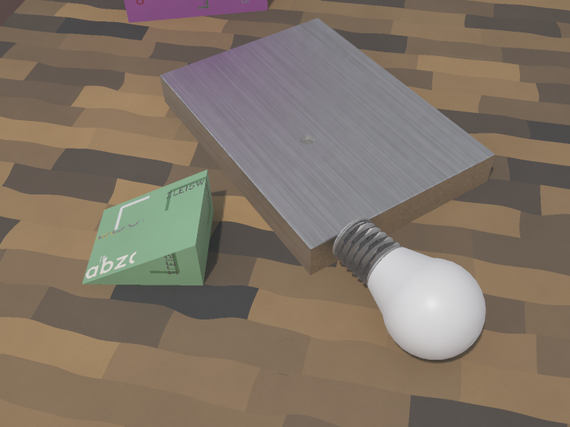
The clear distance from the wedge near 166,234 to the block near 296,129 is 20 mm.
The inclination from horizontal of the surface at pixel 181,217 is 27 deg.
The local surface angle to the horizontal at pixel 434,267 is 18 deg.
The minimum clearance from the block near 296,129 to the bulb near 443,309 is 4 mm.
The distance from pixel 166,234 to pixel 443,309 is 139 mm.
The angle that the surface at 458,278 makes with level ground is 21 deg.
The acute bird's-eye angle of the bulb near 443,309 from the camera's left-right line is 52 deg.
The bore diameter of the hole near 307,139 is 8 mm.
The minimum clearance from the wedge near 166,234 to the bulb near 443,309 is 65 mm.
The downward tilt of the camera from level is 47 deg.
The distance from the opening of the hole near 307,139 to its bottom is 3 mm.
